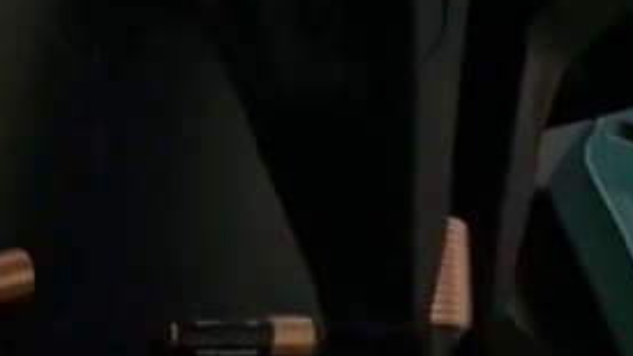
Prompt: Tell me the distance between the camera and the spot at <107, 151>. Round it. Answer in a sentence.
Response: The depth is 28 cm.

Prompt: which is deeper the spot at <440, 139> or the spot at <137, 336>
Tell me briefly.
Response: Looks like the spot at <137, 336>.

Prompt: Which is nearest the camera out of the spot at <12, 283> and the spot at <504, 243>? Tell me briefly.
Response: Should be the spot at <504, 243>.

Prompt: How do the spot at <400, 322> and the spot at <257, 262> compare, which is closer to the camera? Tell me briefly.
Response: The spot at <400, 322>.

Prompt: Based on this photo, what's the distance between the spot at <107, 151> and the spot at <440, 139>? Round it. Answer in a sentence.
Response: I'd say 20 cm.

